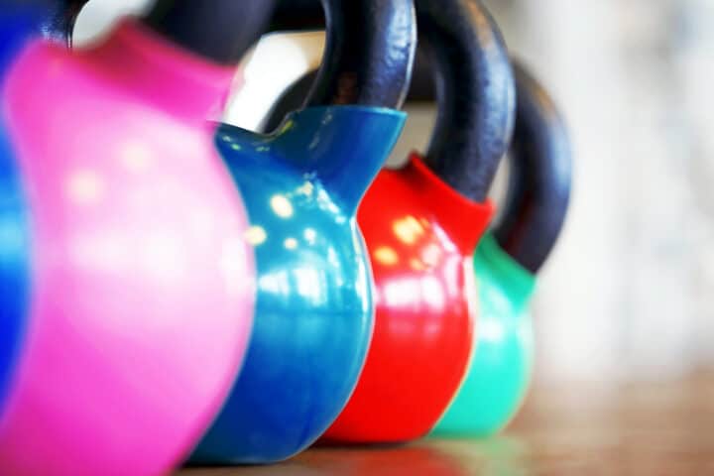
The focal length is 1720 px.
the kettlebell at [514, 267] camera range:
0.985 m.
